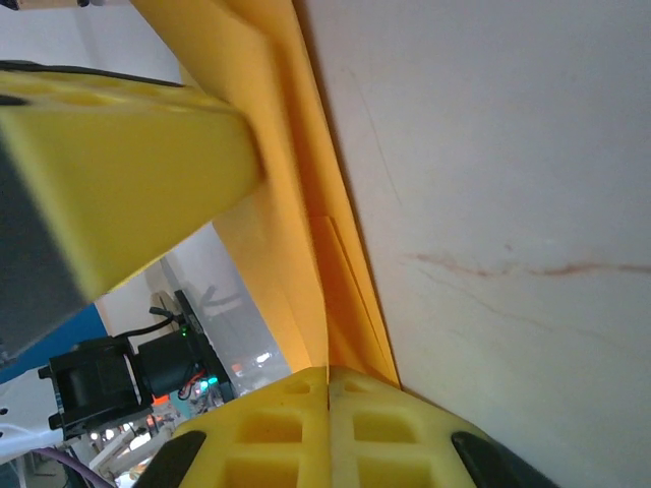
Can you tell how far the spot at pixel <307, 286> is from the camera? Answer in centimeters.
8.6
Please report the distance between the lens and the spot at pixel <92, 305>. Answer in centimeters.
69.4
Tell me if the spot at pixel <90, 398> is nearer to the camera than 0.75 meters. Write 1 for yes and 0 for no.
1
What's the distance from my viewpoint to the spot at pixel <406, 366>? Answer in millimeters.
77
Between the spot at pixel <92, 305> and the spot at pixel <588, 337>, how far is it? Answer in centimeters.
78.8
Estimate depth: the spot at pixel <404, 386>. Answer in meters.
0.081
